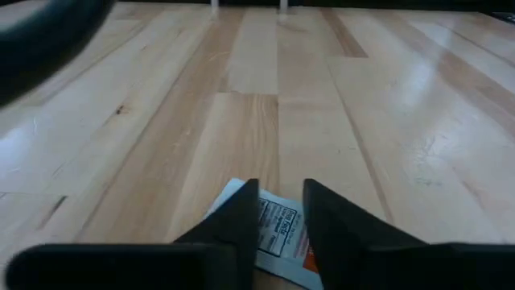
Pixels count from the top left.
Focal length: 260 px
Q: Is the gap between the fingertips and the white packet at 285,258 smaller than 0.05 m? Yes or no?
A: yes
